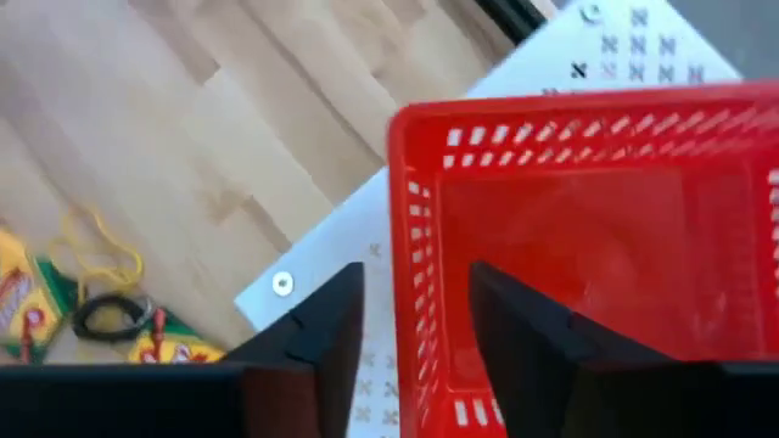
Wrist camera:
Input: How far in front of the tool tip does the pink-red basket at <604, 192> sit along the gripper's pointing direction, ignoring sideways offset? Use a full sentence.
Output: The approach-axis offset between the TCP and the pink-red basket at <604, 192> is 4.2 cm.
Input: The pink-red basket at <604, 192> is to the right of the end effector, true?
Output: yes
